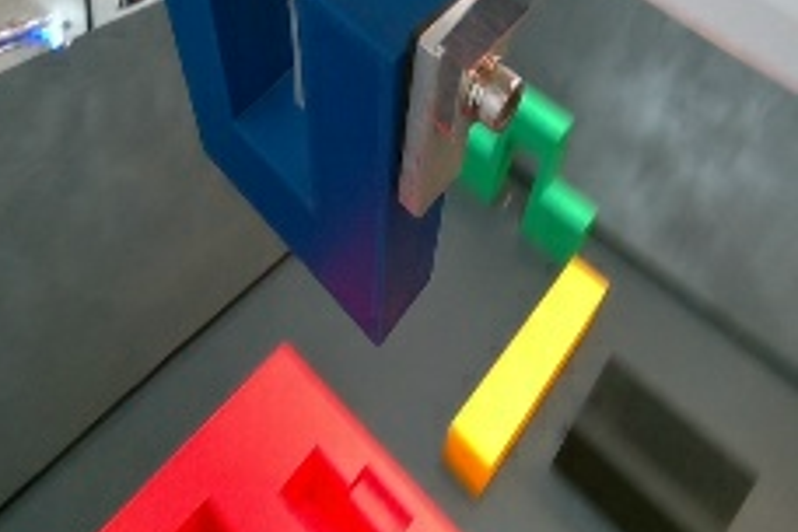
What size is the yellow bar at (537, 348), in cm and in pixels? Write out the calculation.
True size: about 20.5 cm
Endpoints: (456, 474), (590, 268)
Apparent size = sqrt((590 - 456)^2 + (474 - 268)^2) = 246 px
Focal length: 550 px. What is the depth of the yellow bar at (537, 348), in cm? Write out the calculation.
Depth = focal length * true size / apparent size = 550 * 20.5 / 246 = 45.8 cm
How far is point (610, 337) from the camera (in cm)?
52.1
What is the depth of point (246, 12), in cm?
17.8
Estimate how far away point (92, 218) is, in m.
0.43
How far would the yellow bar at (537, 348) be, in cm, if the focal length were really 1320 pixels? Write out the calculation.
Depth = focal length * true size / apparent size = 1320 * 20.5 / 246 = 110.0 cm
